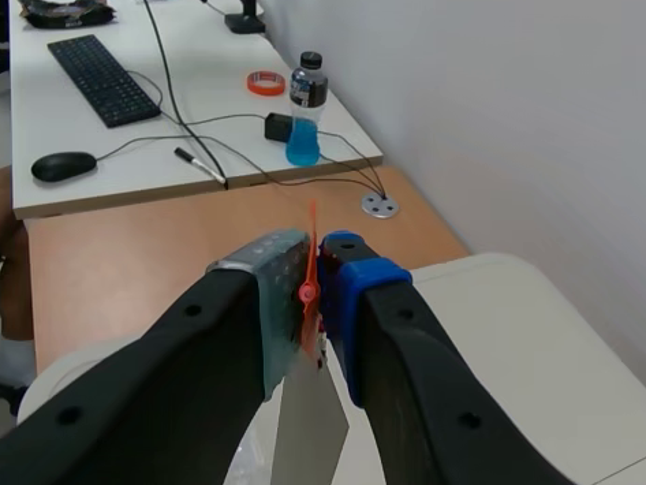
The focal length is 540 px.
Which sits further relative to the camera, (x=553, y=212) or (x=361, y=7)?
(x=361, y=7)

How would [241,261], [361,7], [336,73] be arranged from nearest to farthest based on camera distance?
[241,261] < [361,7] < [336,73]

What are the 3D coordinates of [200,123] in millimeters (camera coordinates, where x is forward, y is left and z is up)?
(1146, 257, 250)

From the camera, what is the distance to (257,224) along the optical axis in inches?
37.69

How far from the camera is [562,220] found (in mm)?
733

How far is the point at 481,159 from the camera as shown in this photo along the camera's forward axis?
0.865 metres

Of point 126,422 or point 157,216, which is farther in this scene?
point 157,216

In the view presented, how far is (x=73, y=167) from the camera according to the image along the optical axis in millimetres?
979

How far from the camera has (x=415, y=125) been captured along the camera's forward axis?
101.5 centimetres

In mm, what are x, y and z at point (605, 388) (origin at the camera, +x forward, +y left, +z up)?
(512, -283, -147)

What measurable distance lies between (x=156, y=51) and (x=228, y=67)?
18.6 centimetres

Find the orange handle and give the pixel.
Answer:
(312,275)

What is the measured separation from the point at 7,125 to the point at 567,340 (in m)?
2.327

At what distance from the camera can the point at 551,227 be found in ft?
2.482

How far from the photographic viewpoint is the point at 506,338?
54.8cm

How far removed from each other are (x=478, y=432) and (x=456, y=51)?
88.9 centimetres

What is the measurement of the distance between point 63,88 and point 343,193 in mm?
664

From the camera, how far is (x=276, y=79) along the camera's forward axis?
4.266 ft
